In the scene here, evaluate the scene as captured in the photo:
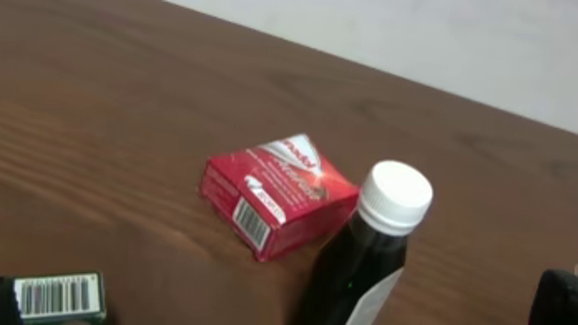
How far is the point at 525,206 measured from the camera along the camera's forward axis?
484mm

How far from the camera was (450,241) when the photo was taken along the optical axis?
41.4 cm

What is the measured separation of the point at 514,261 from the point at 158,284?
26.4 centimetres

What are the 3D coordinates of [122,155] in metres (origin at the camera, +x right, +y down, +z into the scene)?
(-0.120, -0.006, 0.382)

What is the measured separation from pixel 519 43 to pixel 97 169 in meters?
0.467

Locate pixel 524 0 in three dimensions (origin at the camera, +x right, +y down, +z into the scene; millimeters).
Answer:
(248, -172, 567)

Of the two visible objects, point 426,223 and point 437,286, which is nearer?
point 437,286

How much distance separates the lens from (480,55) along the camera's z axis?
607mm

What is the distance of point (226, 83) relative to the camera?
508 mm

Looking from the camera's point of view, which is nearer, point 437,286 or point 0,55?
point 437,286

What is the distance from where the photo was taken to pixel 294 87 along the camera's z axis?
0.540m

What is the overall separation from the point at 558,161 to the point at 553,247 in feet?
0.525

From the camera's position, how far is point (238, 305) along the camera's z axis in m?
0.310

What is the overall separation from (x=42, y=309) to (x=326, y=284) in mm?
132

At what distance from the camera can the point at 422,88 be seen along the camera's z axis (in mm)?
623

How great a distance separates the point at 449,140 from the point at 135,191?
1.051ft

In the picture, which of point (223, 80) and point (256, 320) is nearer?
point (256, 320)

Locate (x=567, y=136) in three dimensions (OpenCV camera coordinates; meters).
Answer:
(0.317, -0.031, 0.629)

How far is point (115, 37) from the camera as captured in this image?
20.43 inches

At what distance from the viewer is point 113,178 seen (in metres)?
0.361

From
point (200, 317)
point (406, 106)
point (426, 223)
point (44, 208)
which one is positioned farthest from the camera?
point (406, 106)

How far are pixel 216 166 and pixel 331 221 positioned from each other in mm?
84

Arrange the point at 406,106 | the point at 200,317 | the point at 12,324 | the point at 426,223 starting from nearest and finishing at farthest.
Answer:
the point at 12,324 → the point at 200,317 → the point at 426,223 → the point at 406,106
